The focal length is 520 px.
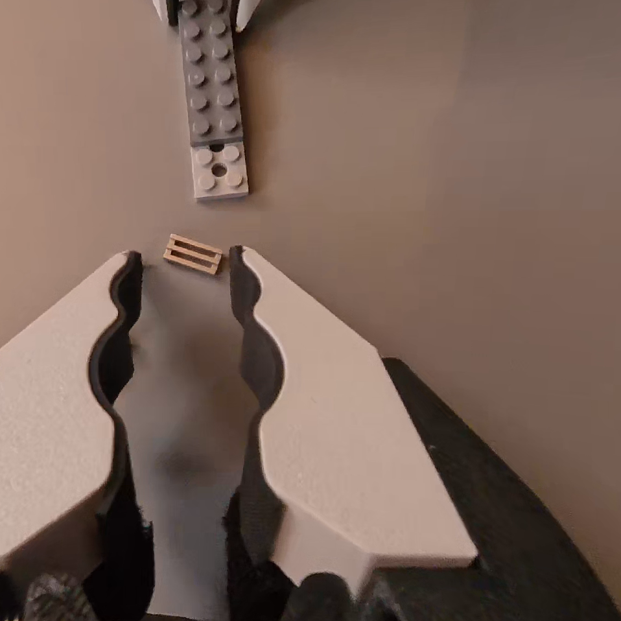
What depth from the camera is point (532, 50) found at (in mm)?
186

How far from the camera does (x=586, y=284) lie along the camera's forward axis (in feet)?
0.570

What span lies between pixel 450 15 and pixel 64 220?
0.458 ft

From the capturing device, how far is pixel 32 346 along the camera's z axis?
8.8 centimetres

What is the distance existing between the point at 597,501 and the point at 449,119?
0.380ft

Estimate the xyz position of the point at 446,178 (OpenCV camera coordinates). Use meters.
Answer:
(0.038, -0.040, 0.172)

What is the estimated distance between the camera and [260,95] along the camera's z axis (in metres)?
0.165

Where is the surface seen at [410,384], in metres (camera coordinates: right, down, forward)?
(0.015, 0.013, 0.095)

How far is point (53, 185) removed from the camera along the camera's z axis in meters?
0.146

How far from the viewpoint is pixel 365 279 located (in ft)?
0.527

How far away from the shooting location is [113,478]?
6.8 centimetres

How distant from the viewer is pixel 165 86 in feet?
0.524

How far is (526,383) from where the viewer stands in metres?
0.164

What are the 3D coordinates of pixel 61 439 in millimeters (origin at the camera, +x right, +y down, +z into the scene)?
(-38, 20, 72)
